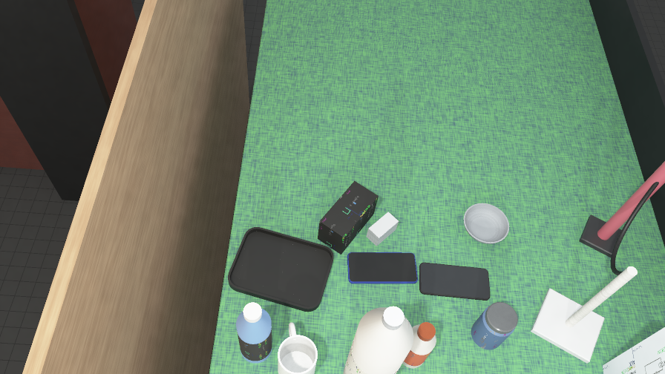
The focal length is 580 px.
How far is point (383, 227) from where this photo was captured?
4.016 feet

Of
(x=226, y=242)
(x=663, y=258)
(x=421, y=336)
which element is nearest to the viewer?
(x=421, y=336)

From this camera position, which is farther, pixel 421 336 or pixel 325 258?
pixel 325 258

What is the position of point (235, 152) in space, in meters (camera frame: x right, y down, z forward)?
(-0.365, -0.130, 2.191)

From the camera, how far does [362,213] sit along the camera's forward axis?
119.3 centimetres

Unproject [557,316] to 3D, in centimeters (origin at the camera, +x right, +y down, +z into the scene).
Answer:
(45.4, 26.1, 116.9)

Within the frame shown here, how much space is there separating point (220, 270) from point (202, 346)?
0.323 metres

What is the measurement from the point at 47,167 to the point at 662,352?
192.5cm

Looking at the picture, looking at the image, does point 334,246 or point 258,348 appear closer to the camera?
point 258,348

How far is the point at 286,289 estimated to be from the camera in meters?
1.169

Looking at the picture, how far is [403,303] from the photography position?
1.176 m

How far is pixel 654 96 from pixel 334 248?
0.849 metres

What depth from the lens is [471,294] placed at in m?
1.189

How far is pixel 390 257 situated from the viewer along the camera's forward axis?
1.220 metres

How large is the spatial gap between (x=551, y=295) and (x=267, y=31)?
97.6 cm

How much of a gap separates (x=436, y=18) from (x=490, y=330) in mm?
951

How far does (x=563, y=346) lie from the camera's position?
1.137 m

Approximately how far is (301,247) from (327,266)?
0.070m

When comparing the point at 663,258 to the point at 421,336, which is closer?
the point at 421,336

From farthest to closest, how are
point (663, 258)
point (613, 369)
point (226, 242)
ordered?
point (226, 242)
point (663, 258)
point (613, 369)

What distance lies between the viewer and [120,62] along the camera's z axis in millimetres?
2235

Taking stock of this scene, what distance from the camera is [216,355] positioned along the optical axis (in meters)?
1.090

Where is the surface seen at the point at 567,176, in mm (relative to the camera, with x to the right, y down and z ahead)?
(559, -24, 1382)
